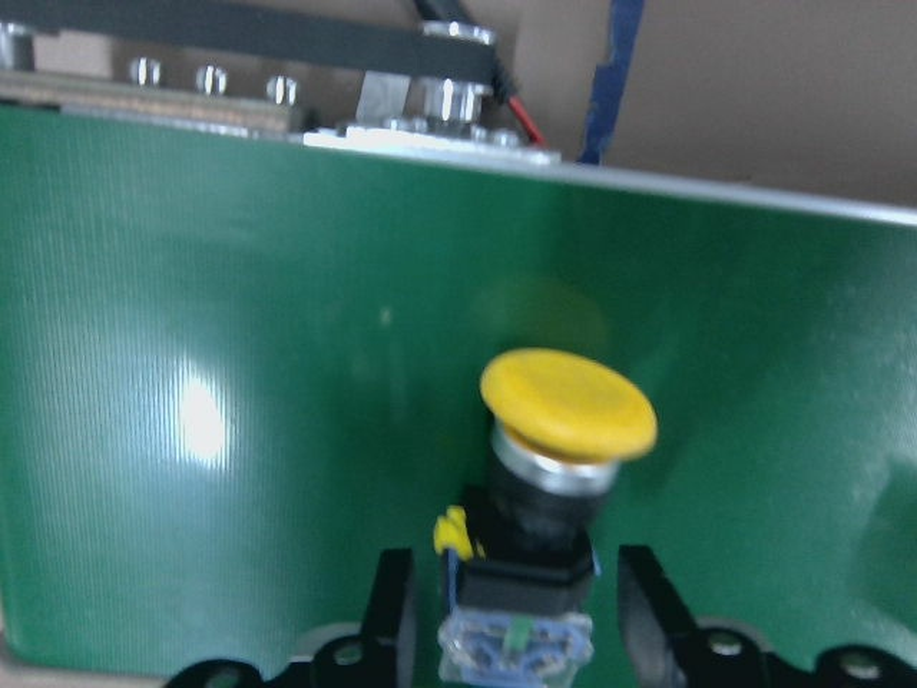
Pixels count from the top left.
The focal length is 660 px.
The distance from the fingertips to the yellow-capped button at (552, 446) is 0.040 meters.
